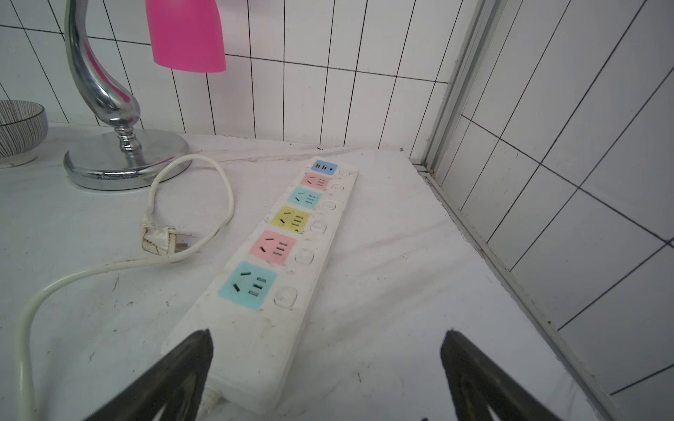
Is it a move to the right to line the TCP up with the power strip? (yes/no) no
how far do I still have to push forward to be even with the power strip ~6.1 centimetres
